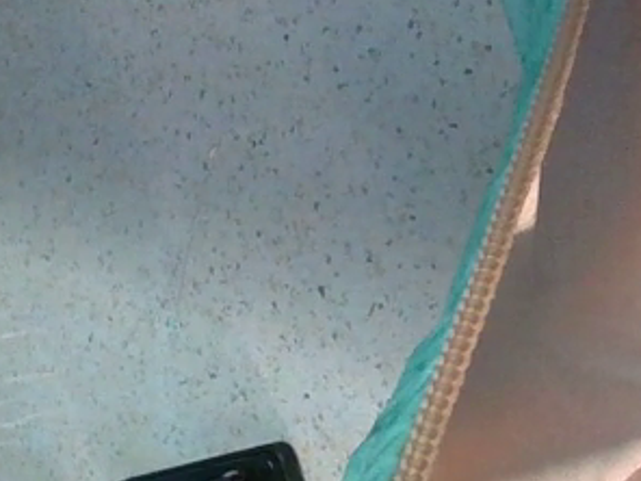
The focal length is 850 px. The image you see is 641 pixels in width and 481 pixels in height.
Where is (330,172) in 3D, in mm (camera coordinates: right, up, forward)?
(3, 22, 284)

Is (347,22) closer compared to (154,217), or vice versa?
(347,22)

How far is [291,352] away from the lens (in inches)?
12.09

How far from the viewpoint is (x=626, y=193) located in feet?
0.590

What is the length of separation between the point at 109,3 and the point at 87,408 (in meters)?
0.201

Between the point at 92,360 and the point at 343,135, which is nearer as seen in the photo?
the point at 343,135

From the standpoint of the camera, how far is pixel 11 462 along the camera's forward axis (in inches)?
21.34

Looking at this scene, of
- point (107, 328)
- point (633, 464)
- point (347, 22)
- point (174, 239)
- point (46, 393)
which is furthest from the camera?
point (46, 393)

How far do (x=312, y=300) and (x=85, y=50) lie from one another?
0.187 meters

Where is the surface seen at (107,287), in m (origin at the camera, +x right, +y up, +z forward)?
(-0.102, -0.023, 0.415)

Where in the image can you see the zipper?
(486,284)

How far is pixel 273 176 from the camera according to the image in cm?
30.7

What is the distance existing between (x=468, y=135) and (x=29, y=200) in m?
0.309

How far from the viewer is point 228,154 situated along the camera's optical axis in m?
0.328

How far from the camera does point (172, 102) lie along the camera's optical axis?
35.5 centimetres

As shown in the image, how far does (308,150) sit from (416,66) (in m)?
0.055

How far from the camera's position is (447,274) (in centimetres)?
24.8

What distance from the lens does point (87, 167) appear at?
0.418m
